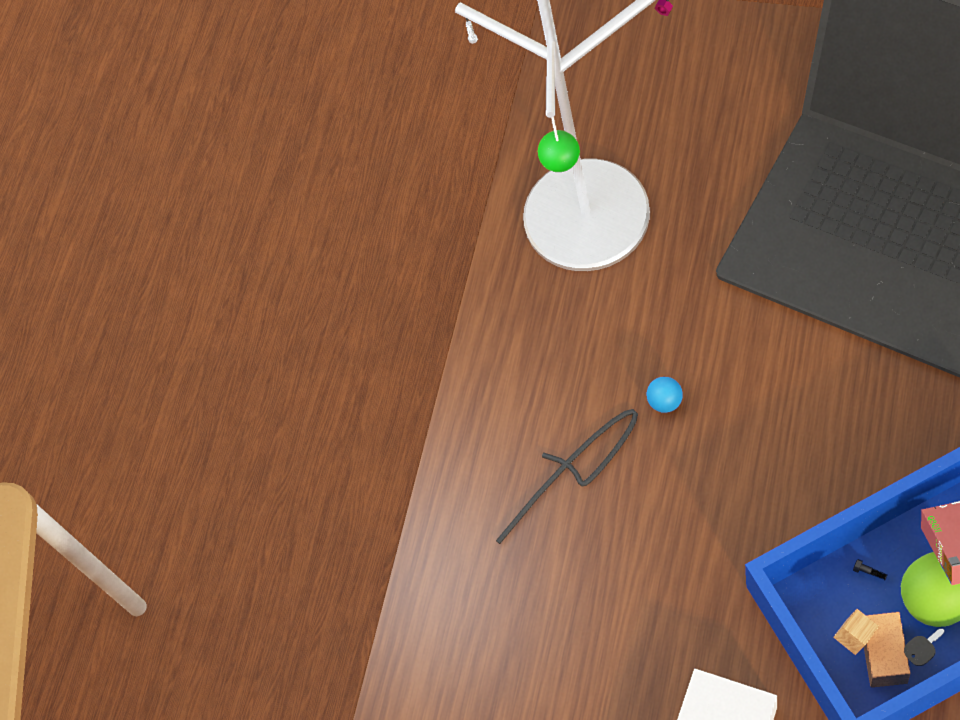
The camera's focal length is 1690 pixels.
[INFO] the box @ [887, 652] distance from viewpoint: 1.69 metres
[INFO] Euclidean distance the key @ [922, 648] to the bolt @ [868, 570]: 0.11 metres
[INFO] the key @ [922, 648] depth estimate: 1.68 metres
